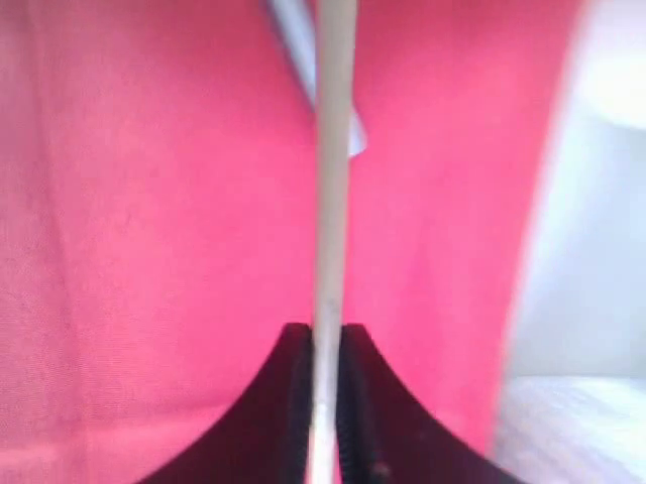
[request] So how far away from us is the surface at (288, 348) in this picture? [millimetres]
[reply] 101mm
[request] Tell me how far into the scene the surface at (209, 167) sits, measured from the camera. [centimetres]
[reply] 13.9cm
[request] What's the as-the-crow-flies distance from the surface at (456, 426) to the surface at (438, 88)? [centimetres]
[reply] 12.8cm
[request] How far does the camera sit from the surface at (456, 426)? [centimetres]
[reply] 19.4cm
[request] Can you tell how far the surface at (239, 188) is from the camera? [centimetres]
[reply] 14.4cm
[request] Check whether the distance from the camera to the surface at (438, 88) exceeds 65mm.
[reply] Yep
